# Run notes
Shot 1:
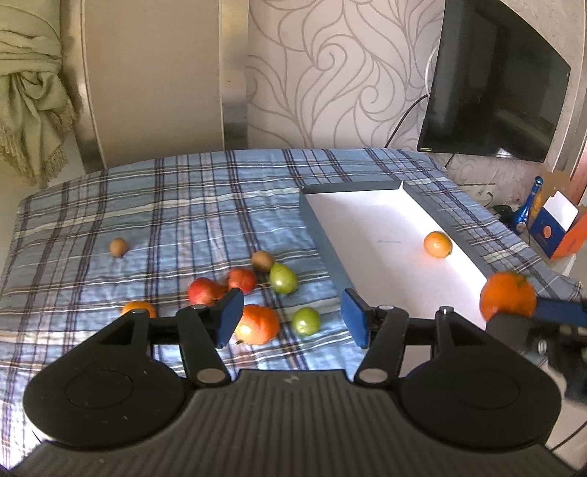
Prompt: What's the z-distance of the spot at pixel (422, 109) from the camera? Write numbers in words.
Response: Sixty-eight centimetres

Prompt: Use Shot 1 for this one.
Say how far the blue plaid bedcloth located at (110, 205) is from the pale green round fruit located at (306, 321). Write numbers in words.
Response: Thirty-six centimetres

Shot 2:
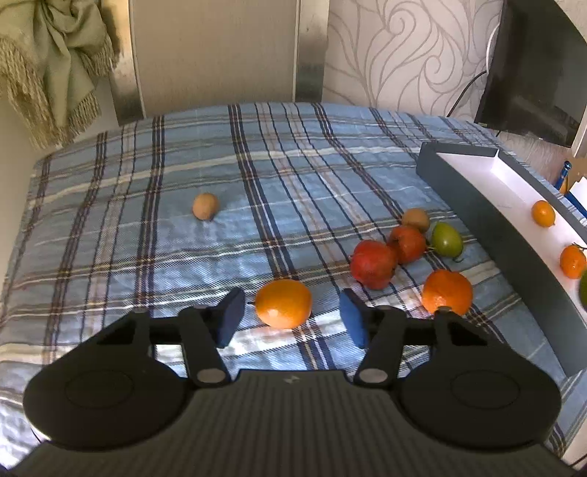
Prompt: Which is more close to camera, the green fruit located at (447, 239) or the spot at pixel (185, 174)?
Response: The green fruit located at (447, 239)

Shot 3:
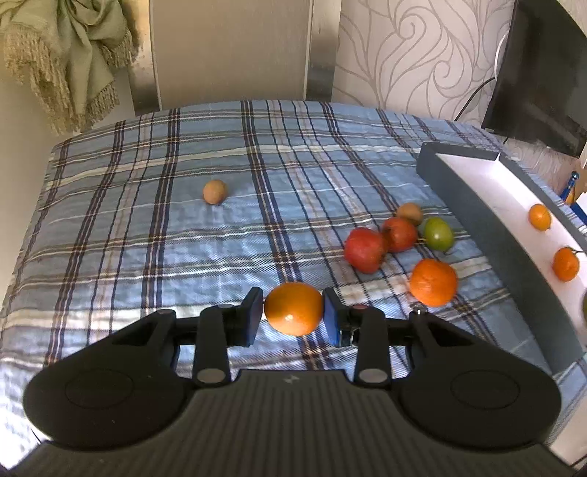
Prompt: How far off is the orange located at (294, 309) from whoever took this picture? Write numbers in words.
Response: Thirteen centimetres

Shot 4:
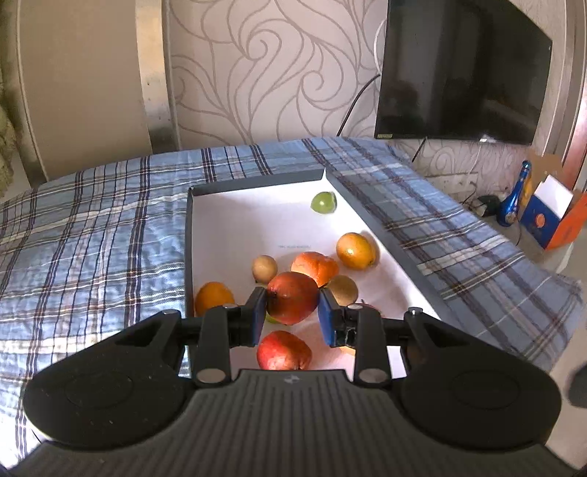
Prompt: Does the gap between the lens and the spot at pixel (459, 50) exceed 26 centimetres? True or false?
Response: True

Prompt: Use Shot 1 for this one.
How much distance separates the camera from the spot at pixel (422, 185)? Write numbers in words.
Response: Forty-eight centimetres

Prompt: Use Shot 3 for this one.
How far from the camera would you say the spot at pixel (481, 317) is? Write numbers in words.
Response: Seventeen centimetres

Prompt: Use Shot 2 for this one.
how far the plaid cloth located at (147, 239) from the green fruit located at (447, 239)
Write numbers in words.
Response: Twenty-five centimetres

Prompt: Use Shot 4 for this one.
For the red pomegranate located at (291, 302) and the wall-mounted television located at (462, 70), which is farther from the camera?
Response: The wall-mounted television

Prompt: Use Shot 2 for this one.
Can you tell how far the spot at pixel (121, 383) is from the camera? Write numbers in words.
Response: Five centimetres

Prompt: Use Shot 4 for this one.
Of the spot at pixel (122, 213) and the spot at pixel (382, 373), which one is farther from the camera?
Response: The spot at pixel (122, 213)

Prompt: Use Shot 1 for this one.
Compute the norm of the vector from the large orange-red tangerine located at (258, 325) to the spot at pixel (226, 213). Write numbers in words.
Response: Twenty centimetres

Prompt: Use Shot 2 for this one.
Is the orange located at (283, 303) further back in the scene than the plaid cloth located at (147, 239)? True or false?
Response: False

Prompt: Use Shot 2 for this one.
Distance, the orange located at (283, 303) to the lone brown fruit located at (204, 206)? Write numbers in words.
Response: Twelve centimetres

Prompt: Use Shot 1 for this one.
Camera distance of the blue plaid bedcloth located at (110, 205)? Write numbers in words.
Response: Thirty-seven centimetres

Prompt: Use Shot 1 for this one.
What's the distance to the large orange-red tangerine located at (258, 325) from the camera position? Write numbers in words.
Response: Twenty-two centimetres

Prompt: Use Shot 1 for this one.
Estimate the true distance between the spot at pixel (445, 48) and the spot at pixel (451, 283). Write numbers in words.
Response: Fifty-seven centimetres

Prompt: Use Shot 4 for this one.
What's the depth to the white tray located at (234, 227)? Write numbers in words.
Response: Thirty centimetres

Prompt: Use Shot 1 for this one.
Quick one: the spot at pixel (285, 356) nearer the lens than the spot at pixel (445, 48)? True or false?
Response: True

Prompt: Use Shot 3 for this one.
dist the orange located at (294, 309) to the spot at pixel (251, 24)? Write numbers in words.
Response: Forty-seven centimetres

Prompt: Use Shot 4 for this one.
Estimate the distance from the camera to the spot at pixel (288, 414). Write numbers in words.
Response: Five centimetres

